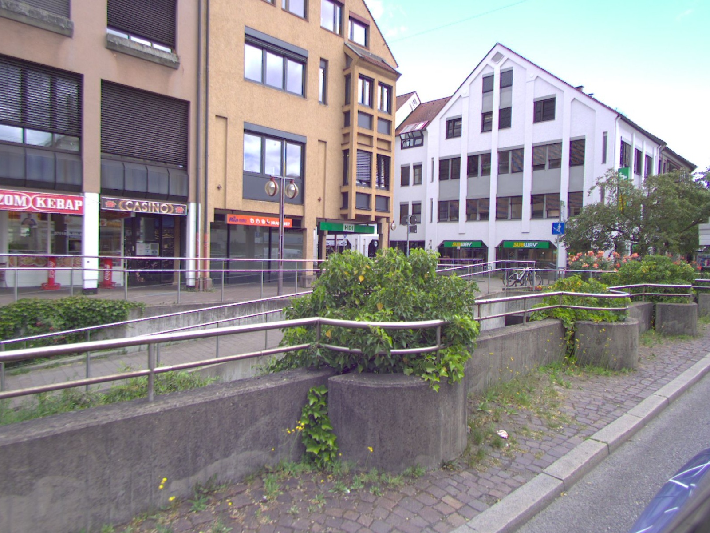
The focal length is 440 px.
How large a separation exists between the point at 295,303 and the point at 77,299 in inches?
359

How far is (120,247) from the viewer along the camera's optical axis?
15.8 metres

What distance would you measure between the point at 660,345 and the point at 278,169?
14.2 meters

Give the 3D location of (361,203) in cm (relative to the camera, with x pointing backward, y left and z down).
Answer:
(-2005, -27, -276)

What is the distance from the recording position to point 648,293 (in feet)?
31.3

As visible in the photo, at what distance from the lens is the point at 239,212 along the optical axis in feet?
60.1

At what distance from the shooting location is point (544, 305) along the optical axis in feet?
19.3

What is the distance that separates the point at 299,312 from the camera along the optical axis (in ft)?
12.9

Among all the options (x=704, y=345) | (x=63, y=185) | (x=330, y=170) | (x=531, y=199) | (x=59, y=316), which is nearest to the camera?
(x=704, y=345)

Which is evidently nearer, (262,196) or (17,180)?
(17,180)

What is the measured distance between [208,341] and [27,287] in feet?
22.9

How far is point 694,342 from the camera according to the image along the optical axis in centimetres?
819

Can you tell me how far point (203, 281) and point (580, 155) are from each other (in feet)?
103

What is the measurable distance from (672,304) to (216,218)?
15550mm

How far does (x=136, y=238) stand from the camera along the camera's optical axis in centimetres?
1617

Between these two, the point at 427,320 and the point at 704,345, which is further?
the point at 427,320

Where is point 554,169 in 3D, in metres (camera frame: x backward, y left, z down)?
(-31.22, -13.75, -6.43)

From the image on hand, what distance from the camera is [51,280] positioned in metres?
13.9

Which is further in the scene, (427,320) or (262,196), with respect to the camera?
(262,196)

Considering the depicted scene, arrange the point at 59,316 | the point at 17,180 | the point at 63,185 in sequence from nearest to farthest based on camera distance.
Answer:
1. the point at 59,316
2. the point at 17,180
3. the point at 63,185

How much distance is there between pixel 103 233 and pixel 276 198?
7.41 meters

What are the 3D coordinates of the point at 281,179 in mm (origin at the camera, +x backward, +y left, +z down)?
(-17717, 2998, -3414)

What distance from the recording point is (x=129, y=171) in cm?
1360
